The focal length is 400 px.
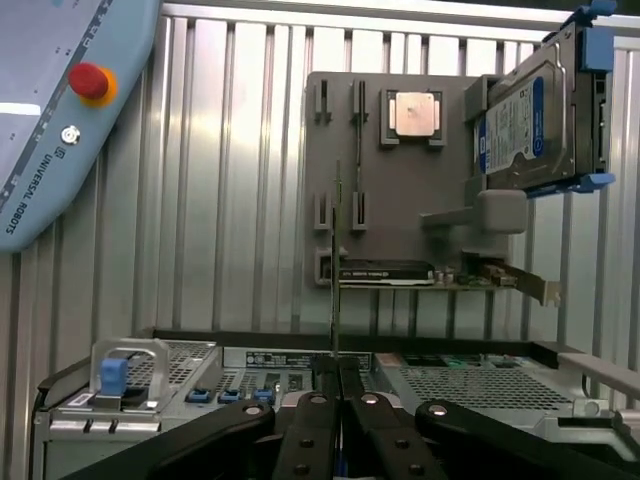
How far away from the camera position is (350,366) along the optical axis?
0.466ft

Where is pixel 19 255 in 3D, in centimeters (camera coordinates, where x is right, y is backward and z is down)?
(-29.5, -38.4, 1.1)

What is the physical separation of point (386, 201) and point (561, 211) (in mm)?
190

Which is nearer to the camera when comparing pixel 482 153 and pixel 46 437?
pixel 46 437

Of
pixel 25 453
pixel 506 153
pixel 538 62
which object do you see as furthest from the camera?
pixel 25 453

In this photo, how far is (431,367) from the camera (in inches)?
13.63

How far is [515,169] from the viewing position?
0.316m

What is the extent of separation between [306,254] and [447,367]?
167 millimetres

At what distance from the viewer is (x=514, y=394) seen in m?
0.289

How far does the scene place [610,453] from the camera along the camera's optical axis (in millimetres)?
262

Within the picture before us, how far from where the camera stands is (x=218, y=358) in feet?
1.165

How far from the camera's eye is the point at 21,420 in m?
0.384

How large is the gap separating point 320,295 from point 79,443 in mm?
231

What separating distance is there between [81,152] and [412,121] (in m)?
0.308

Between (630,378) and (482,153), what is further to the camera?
(482,153)

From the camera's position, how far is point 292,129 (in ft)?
1.308

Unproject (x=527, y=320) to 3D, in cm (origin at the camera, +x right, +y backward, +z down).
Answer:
(21.8, -40.9, 7.9)
